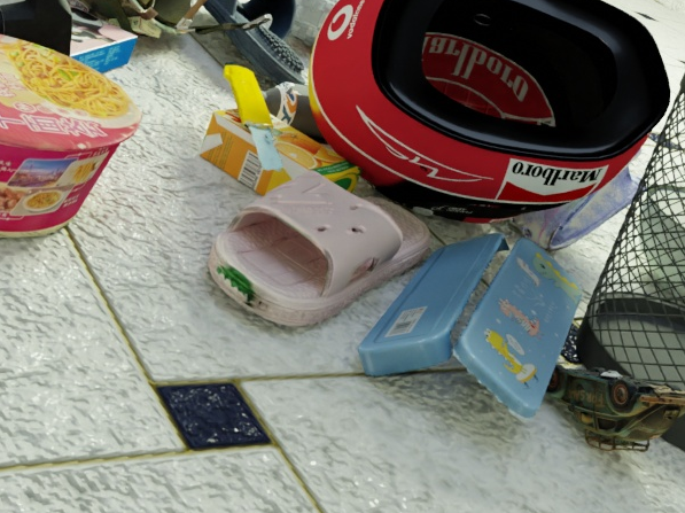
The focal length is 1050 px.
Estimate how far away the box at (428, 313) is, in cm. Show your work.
Opposite edges: (360, 343), (544, 394)
Actual span ≈ 12.8 cm
Apparent span = √((544 − 360)² + (394 − 343)²) = 191 px
Distance from the camera = focal length × actual span ÷ apparent span = 1050 × 12.8 ÷ 191 = 70.4 cm
